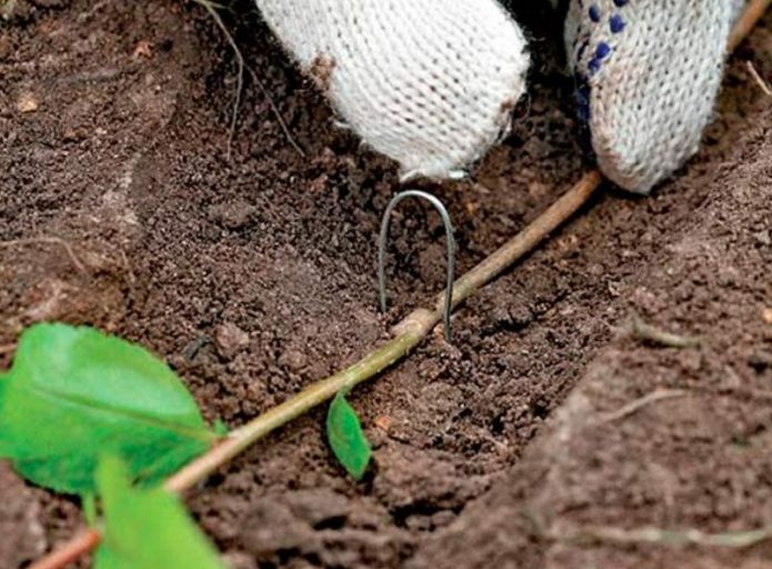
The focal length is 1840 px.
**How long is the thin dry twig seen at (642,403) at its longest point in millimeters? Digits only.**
20

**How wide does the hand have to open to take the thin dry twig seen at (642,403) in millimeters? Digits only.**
2

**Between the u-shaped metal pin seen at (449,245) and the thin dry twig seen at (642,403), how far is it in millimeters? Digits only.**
93

